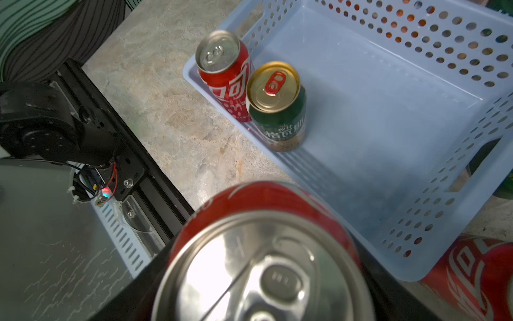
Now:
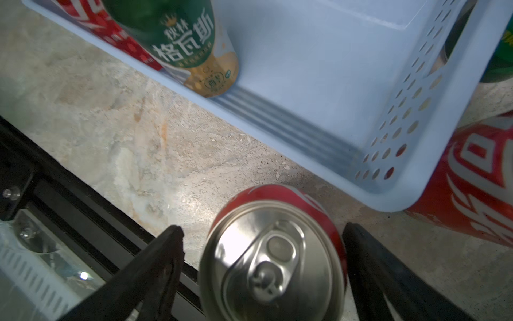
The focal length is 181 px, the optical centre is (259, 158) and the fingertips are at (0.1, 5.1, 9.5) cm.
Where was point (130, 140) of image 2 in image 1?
[214, 165]
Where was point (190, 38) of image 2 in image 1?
[289, 130]
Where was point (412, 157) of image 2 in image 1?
[424, 248]
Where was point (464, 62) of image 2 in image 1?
[472, 193]
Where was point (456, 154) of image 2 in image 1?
[454, 256]
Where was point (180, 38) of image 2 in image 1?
[284, 131]
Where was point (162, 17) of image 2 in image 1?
[281, 124]
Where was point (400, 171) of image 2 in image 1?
[415, 255]
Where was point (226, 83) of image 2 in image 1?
[295, 146]
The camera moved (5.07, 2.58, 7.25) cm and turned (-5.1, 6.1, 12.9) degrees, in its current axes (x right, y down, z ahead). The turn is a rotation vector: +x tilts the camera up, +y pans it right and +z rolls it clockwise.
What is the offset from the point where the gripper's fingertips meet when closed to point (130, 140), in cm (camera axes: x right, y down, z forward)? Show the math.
Same point in image 1: (214, 165)
Lens distortion: small
Corrected for the turn = (214, 165) rotated by (5.1, -6.1, -12.9) degrees = (194, 161)
Shift in x = 194 - 130 = 64 px
Pixels from centre = 194 - 259 = -65 px
Depth = (focal length · move right - pixels from centre · move ahead) / shift = (181 · 5.07 - (-65) · 7.25) / 64 = (917.67 - (-471.25)) / 64 = 1388.92 / 64 = 21.7 cm
Right of the camera = (x - centre x) · depth / focal length = (130 - 259) · 21.7 / 181 = -15.5 cm
Down from the camera = (y - centre y) · depth / focal length = (140 - 158) · 21.7 / 181 = -2.2 cm
Offset = (right, down, depth) - fingertips = (-15.5, -2.2, 21.7) - (0.1, 5.1, 9.5) = (-15.6, -7.3, 12.2) cm
Would closing now pinch that exact spot? no
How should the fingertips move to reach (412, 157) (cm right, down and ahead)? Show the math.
Same point in image 1: (424, 248)
Lens distortion: small, but non-square pixels can throw off triangulation
Estimated depth ≈ 9.4 cm
Right of the camera = (x - centre x) · depth / focal length = (412 - 259) · 9.4 / 181 = 7.9 cm
Down from the camera = (y - centre y) · depth / focal length = (157 - 158) · 9.4 / 181 = -0.1 cm
Offset = (right, down, depth) - fingertips = (7.9, -0.1, 9.4) - (0.1, 5.1, 9.5) = (7.8, -5.2, -0.1) cm
Would closing now pinch that exact spot? no
